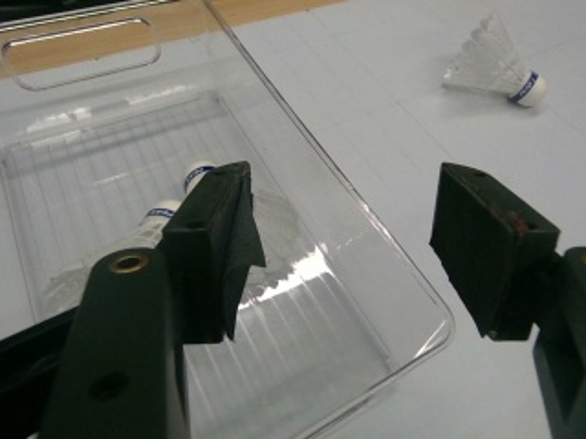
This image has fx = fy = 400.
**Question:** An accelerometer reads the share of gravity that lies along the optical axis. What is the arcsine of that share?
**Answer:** 56°

